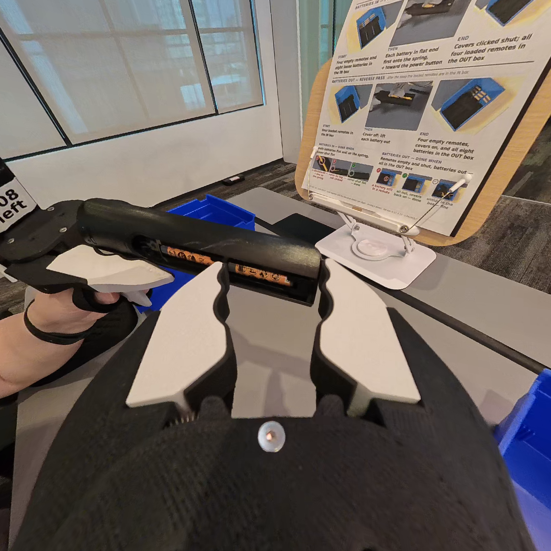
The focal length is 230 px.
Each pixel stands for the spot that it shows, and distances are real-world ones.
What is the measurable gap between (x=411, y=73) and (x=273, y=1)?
3501mm

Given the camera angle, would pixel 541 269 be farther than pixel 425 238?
Yes

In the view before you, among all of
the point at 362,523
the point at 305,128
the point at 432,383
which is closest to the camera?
the point at 362,523

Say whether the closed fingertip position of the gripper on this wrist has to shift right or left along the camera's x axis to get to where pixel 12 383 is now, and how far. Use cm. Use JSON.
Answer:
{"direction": "left", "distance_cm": 35.1}

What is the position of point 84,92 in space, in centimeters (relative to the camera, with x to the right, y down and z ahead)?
(-167.5, -160.5, 202.8)

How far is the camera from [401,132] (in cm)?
33.5

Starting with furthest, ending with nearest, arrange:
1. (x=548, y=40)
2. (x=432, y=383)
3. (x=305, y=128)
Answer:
(x=305, y=128), (x=548, y=40), (x=432, y=383)

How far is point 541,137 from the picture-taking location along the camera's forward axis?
3.059 m

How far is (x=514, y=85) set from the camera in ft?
0.811

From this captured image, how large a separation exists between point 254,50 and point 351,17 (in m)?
3.300

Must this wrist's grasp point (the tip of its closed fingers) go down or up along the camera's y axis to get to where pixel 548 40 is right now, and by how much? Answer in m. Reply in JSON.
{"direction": "up", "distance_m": 0.224}

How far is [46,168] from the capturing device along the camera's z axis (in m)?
2.034

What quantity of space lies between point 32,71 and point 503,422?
3179mm

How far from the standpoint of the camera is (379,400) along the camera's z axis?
2.41 inches

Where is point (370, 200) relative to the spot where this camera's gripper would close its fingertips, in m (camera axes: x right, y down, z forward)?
(0.160, -0.118, 0.240)

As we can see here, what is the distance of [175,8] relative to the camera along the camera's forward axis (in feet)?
7.111

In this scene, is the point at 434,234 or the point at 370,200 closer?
the point at 434,234

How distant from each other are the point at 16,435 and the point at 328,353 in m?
0.493

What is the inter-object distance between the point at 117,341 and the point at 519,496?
0.559 metres

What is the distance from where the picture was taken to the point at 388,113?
13.52 inches

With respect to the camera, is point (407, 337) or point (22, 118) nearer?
point (407, 337)

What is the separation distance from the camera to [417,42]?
0.998 ft

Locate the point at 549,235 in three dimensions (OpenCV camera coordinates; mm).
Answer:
(1885, -273, 1587)

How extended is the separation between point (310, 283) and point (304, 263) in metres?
0.012

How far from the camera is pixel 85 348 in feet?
1.265

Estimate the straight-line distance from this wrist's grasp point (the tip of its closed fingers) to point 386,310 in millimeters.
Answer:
73

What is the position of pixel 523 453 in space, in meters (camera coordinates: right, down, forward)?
(0.266, 0.190, 0.248)
